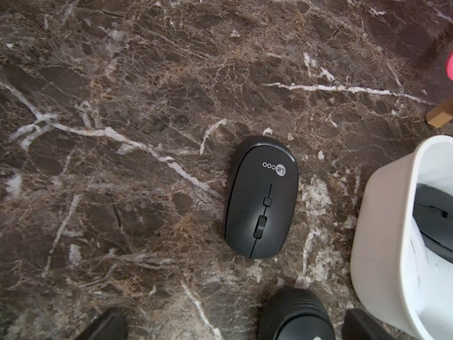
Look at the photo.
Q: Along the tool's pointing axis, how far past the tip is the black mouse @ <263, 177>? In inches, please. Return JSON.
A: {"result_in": 4.3}
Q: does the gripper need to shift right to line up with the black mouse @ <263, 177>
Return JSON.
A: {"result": true}
